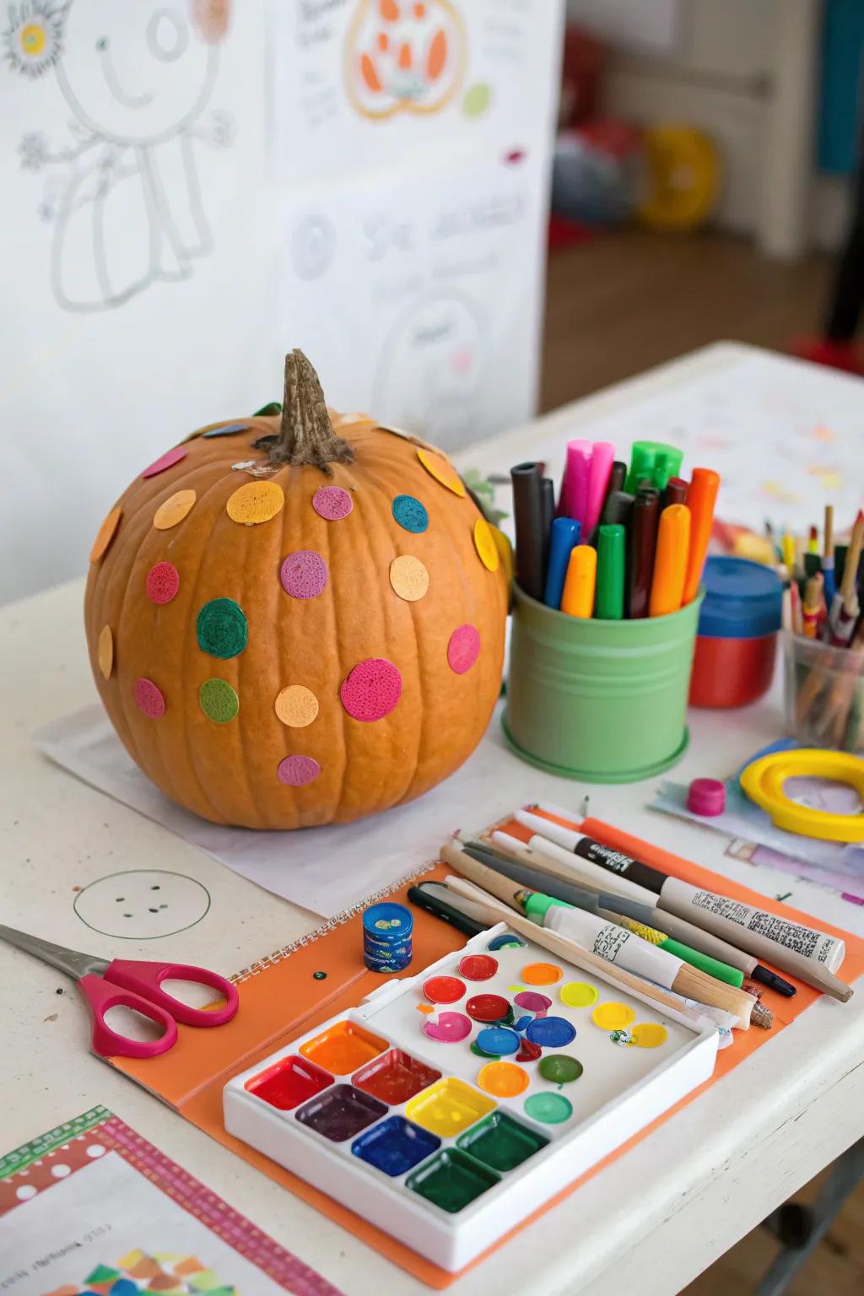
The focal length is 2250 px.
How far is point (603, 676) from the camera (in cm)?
116.0
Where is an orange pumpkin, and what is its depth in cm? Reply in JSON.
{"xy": [298, 616], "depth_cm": 105.8}
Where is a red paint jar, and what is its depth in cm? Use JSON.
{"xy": [736, 633], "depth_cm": 124.2}
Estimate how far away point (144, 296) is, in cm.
177.8
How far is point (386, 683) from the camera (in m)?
1.075
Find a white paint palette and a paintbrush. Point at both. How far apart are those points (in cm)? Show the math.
White paint palette: pixel (469, 1092), depth ~ 93.2 cm
Paintbrush: pixel (616, 947), depth ~ 102.0 cm
Offset across the image ~ 8.3 cm
Depth offset = 102.0 - 93.2 = 8.8 cm
Straight-line distance = sqrt(offset across the image**2 + depth offset**2) = sqrt(8.3**2 + 8.8**2) = 12.1 cm
